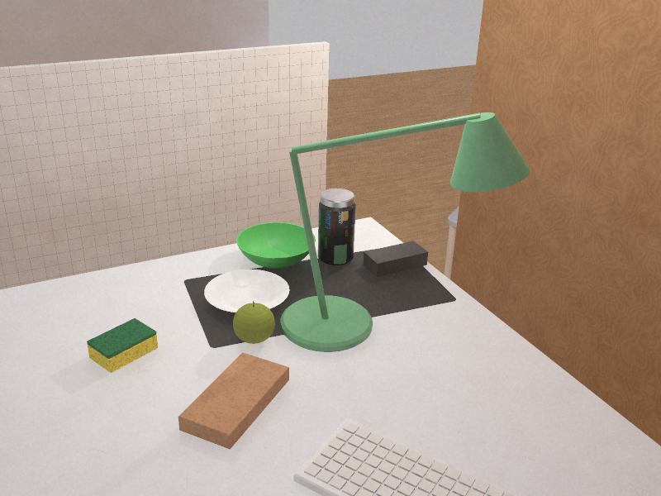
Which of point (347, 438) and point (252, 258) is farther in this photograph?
point (252, 258)

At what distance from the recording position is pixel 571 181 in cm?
140.2

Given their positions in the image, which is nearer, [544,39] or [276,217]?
[544,39]

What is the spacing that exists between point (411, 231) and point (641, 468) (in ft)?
8.794

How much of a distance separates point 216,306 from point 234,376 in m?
0.211

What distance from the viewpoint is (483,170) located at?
3.276 ft

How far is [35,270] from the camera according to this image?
1591 mm

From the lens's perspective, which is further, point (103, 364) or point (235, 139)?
point (235, 139)

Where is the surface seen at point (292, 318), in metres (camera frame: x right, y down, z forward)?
(-0.065, 0.120, 1.217)

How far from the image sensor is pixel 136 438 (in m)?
0.978

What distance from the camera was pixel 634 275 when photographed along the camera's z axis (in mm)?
1306

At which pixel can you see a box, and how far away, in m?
[234, 400], 1.014 m

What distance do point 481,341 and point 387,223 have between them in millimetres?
2499

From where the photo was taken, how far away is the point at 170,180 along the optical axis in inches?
64.77

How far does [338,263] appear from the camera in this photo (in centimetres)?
141.5

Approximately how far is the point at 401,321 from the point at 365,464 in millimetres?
371

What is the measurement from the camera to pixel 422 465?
927mm

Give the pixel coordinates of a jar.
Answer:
(336, 226)

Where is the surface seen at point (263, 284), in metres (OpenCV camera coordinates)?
(-0.126, 0.069, 1.337)
